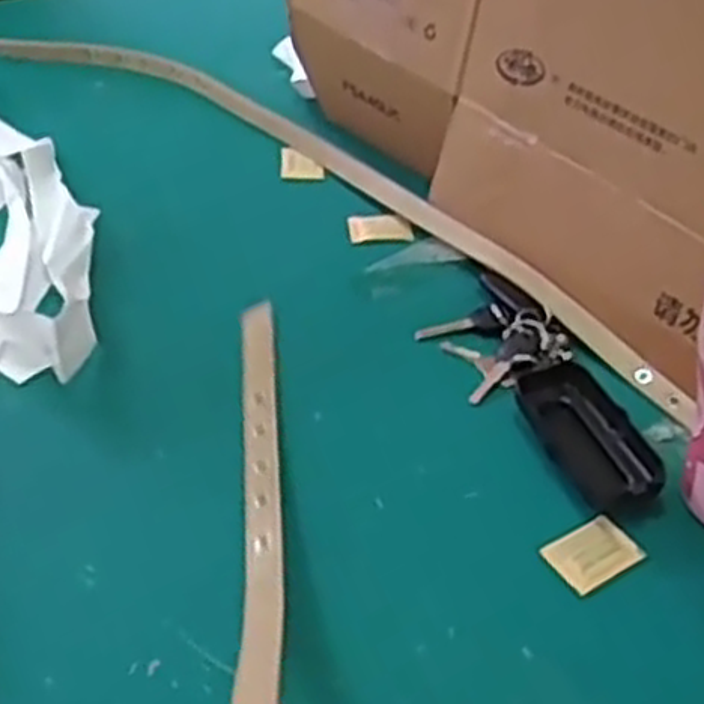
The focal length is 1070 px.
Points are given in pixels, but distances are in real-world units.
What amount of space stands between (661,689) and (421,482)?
0.18 m

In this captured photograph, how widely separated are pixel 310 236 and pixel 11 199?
0.23 meters

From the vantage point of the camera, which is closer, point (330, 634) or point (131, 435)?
point (330, 634)

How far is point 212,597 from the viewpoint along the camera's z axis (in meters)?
0.58

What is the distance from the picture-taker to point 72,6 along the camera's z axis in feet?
3.65

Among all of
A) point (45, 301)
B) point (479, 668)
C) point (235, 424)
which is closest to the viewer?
point (479, 668)

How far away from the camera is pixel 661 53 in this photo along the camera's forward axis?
2.174 feet

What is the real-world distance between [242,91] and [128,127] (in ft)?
0.42

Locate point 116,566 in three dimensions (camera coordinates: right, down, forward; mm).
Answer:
(-126, 115, 608)

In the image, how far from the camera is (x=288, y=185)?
0.90 metres

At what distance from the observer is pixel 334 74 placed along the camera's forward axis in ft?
3.06

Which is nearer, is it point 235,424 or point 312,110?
point 235,424

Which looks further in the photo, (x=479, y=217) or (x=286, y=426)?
(x=479, y=217)

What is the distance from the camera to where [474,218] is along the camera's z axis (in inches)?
32.51

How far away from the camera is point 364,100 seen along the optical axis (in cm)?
91.0

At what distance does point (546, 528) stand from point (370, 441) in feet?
0.41

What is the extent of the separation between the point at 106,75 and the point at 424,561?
0.63m

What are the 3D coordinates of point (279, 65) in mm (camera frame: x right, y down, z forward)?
(-71, -279, 1039)

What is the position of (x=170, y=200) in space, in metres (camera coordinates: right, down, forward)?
(-0.144, -0.122, 0.871)

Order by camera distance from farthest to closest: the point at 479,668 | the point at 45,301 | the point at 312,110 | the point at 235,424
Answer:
the point at 312,110
the point at 45,301
the point at 235,424
the point at 479,668

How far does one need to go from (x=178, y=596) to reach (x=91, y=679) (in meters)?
0.06

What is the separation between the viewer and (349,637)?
573mm

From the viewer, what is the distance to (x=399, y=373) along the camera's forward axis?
728 millimetres
